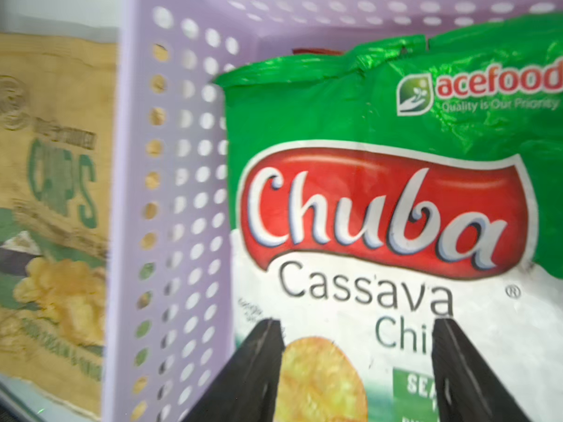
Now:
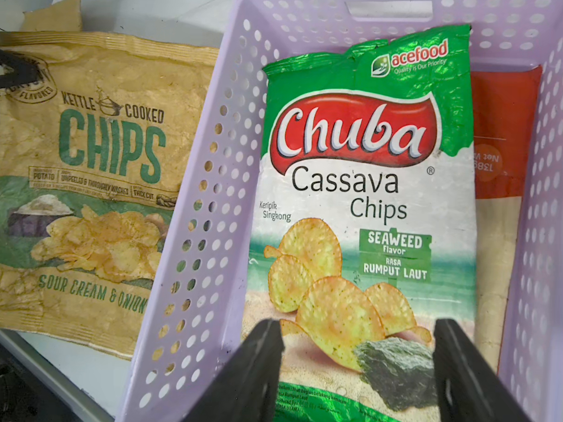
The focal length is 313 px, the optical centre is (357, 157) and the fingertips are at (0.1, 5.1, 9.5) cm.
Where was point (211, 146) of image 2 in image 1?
[146, 211]
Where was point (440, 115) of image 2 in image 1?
[536, 201]
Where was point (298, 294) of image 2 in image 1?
out of view
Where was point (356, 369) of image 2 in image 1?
out of view
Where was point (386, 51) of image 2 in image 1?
[425, 66]
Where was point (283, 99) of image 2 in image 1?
[249, 143]
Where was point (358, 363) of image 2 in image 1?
out of view
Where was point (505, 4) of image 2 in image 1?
out of view
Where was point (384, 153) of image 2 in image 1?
[429, 258]
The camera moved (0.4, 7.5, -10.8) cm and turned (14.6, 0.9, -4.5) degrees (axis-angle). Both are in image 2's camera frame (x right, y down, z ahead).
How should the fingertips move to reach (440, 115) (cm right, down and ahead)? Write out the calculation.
Match in image 1: (536, 201)
Lens distortion: small
Without the rotation = (536, 201) rotated by (-14.6, -0.9, 4.5) degrees = (536, 302)
Shift in y = 302 − 115 = 187 px
Pixels from centre = 302 − 157 = 145 px
Depth = (focal length × move down − pixels from centre × move ahead) / shift = (313 × 7.5 − 145 × (-10.8)) / 187 = (2347.5 − (-1566)) / 187 = 3913.5 / 187 = 20.9 cm
Right of the camera ≈ 5.6 cm
Down from the camera ≈ -2.6 cm
From the fingertips = (right, down, depth) − fingertips = (5.6, -2.6, 20.9) − (0.1, 5.1, 9.5) = (5.5, -7.7, 11.4) cm
Is that point where the fingertips would close? no
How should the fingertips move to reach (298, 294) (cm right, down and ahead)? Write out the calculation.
Match in image 1: out of view, so can't triangulate
Depth ≈ 23.7 cm
Right of the camera ≈ -4.4 cm
Down from the camera ≈ 9.7 cm
From the fingertips = (right, down, depth) − fingertips = (-4.4, 9.7, 23.7) − (0.1, 5.1, 9.5) = (-4.5, 4.6, 14.2) cm
Is that point where the fingertips would close? no
